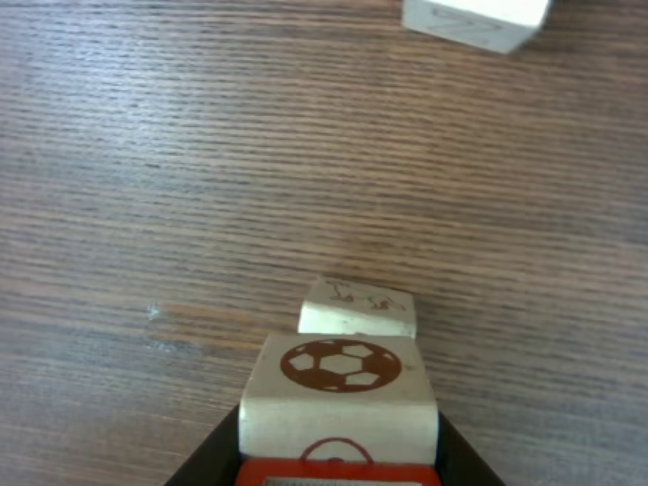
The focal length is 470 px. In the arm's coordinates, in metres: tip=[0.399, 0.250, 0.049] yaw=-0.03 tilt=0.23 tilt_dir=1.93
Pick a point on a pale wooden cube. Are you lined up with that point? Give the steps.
Pale wooden cube: at (336, 402)
Where the gripper would land: (336, 426)
Offset right in the picture ≈ 0.002 m
Offset up in the picture ≈ 0.015 m
Picture right, in the arm's axes = (cos(yaw), sin(yaw)) = (cos(-0.03), sin(-0.03)) = (1.000, -0.030)
Picture up, in the arm's axes = (-sin(yaw), cos(yaw)) = (0.030, 1.000)
Move = offset right · picture right + offset up · picture up = 0.002 · (1.000, -0.030) + 0.015 · (0.030, 1.000) = (0.002, 0.015) m
Target = tip + move = (0.399, 0.250) + (0.002, 0.015) = (0.401, 0.265) m
Distance to move = √(0.002² + 0.015²) = 0.015 m
Lined up (within 0.02 m)? 0.015 < 0.02, so yes
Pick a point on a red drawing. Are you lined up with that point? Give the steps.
Red drawing: at (331, 365)
Where the gripper would land: (336, 426)
Offset right in the picture ≈ 0.000 m
Offset up in the picture ≈ 0.015 m
Picture right, in the arm's axes = (cos(yaw), sin(yaw)) = (cos(-0.03), sin(-0.03)) = (1.000, -0.030)
Picture up, in the arm's axes = (-sin(yaw), cos(yaw)) = (0.030, 1.000)
Move = offset right · picture right + offset up · picture up = 0.000 · (1.000, -0.030) + 0.015 · (0.030, 1.000) = (0.000, 0.015) m
Target = tip + move = (0.399, 0.250) + (0.000, 0.015) = (0.399, 0.265) m
Distance to move = √(0.000² + 0.015²) = 0.015 m
Lined up (within 0.02 m)? 0.015 < 0.02, so yes
